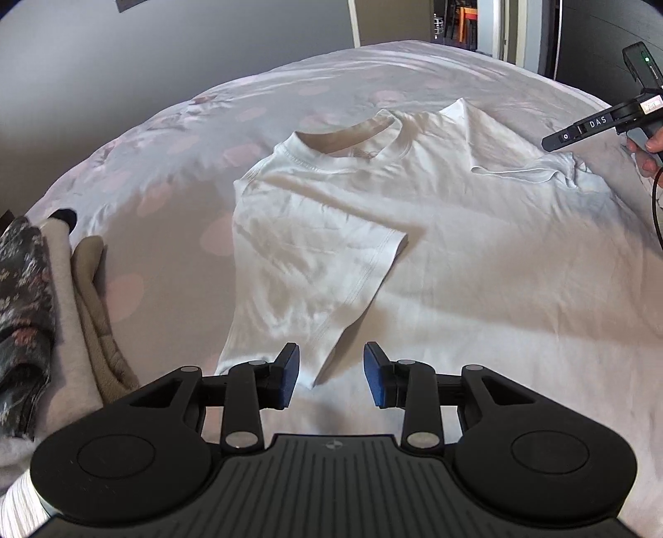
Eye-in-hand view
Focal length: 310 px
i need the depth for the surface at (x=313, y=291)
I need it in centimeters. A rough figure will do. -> Roughly 26 centimeters.
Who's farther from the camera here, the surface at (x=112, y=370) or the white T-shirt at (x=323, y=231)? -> It would be the white T-shirt at (x=323, y=231).
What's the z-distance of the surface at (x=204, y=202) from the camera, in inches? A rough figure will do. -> About 15 inches.
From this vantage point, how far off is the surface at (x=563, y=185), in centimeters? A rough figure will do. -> 31 centimeters, roughly.
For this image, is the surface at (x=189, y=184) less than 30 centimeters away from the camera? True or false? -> False.
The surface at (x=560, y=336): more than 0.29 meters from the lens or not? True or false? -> False.
